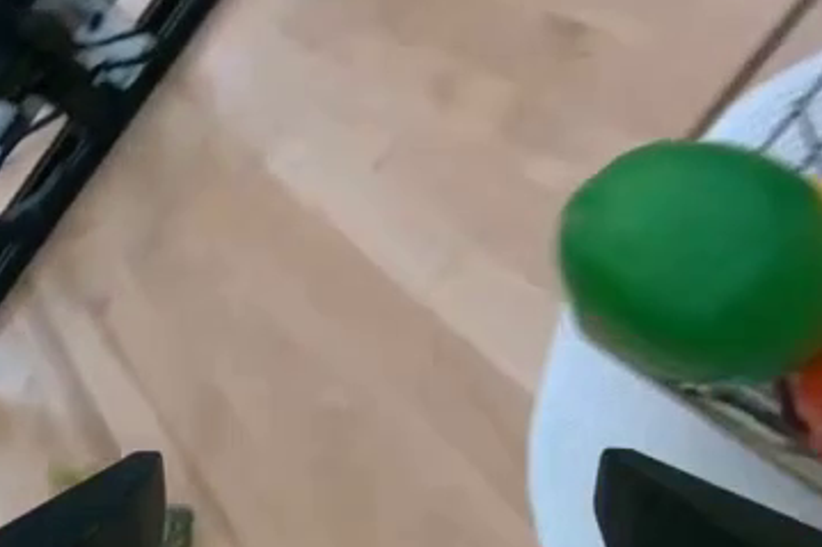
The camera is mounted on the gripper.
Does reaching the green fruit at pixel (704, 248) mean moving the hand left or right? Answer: Right, that's it.
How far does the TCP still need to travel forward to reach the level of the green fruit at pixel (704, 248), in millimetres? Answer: Roughly 92 mm.
